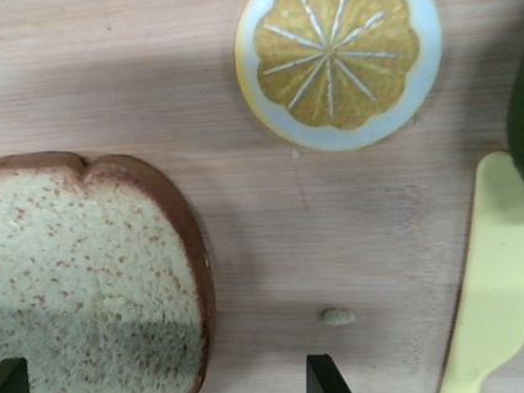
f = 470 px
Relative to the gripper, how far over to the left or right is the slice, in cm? Left 5.1 cm.
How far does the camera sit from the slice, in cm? Around 17.1 cm.
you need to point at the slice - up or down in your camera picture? Up.
